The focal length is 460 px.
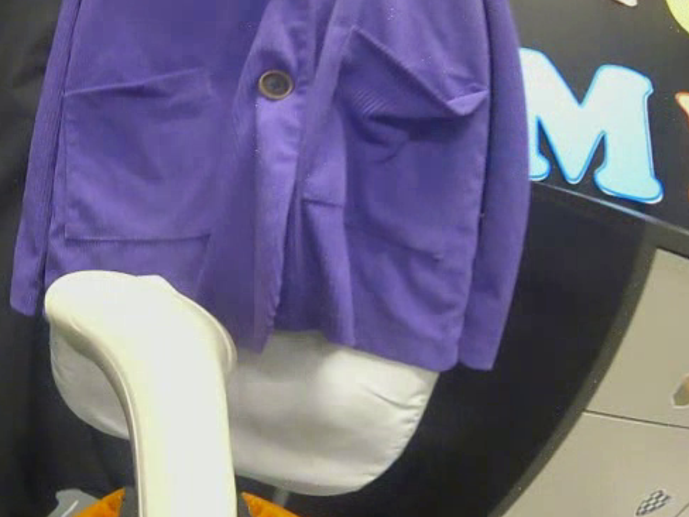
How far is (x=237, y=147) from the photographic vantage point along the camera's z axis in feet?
0.89

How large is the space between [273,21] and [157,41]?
3.79 inches

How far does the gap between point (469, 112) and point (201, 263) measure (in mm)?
214

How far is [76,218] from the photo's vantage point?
31.0cm

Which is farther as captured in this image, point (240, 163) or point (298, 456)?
point (298, 456)

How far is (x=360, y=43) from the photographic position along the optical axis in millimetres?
262

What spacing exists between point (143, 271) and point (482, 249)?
0.794 feet

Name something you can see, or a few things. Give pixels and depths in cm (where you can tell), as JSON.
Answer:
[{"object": "garment steamer", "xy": [180, 480]}, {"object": "purple jacket", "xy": [257, 112], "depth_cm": 26.7}]

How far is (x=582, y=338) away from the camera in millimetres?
326

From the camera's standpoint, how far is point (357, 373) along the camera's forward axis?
0.31 metres

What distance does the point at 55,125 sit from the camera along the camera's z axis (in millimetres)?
320

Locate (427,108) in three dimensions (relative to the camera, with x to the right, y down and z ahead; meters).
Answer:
(0.056, -0.102, 0.267)

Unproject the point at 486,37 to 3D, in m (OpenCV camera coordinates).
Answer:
(0.119, -0.181, 0.293)

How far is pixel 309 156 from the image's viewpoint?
0.864ft

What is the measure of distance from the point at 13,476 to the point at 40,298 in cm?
87.6

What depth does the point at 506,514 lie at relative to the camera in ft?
1.15

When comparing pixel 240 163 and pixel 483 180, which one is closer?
pixel 240 163

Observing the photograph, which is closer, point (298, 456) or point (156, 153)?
point (156, 153)
